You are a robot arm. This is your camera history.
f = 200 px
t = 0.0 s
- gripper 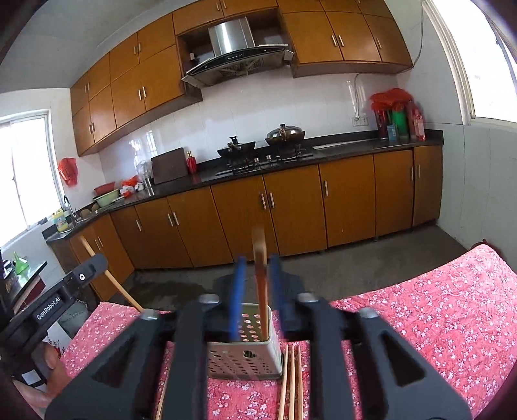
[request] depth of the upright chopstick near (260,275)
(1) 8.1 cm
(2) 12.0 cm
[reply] (2)
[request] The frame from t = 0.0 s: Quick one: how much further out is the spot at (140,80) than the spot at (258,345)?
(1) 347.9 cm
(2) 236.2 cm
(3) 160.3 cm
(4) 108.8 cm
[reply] (4)
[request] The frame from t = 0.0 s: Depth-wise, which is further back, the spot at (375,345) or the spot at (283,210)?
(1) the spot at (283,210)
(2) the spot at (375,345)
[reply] (1)
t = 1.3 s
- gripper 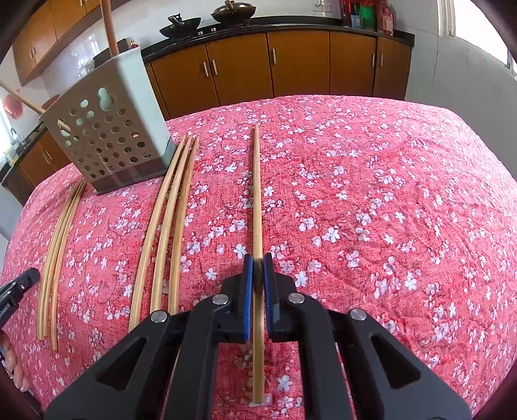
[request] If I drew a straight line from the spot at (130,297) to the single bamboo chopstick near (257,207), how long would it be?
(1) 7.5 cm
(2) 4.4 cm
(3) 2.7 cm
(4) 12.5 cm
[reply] (4)
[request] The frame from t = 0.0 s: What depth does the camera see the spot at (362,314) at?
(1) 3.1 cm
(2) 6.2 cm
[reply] (2)
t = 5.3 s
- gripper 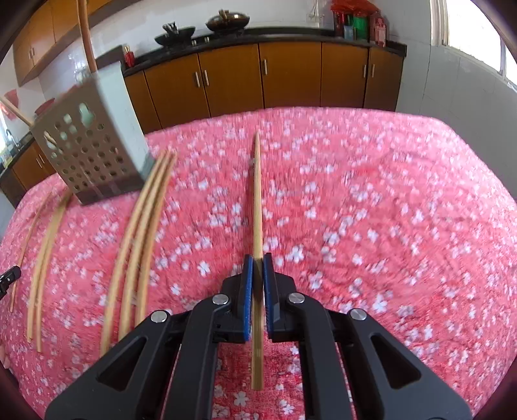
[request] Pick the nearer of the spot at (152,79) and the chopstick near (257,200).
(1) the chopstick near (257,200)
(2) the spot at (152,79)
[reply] (1)
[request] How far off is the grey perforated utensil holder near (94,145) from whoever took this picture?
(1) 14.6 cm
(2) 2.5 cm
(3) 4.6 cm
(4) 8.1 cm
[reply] (1)
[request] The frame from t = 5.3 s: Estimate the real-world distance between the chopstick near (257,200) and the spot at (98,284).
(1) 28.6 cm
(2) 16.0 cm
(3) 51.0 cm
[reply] (2)
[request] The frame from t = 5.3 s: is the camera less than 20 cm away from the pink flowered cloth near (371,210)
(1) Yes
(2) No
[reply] (1)
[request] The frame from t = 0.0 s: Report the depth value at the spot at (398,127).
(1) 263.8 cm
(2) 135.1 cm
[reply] (2)
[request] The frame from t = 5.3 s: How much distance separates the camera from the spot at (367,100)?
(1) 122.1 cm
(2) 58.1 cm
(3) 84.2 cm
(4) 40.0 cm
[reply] (1)
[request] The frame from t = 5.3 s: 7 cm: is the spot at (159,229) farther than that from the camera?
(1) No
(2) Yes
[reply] (2)
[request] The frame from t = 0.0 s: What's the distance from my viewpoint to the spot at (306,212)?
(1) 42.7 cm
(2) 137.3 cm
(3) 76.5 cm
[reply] (2)
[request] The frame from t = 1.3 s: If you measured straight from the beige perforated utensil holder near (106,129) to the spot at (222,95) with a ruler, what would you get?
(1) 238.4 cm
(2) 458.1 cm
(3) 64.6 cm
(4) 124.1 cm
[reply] (4)
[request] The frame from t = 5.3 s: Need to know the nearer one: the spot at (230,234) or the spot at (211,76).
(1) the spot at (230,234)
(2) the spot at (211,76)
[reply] (1)
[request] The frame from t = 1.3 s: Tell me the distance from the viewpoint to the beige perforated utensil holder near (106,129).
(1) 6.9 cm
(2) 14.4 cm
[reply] (2)
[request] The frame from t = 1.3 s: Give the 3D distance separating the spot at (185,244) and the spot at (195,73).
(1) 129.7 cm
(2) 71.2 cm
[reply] (1)
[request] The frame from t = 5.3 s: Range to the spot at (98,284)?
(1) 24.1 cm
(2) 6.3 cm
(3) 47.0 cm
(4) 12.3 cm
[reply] (4)
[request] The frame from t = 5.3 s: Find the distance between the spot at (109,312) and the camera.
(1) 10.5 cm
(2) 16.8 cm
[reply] (1)
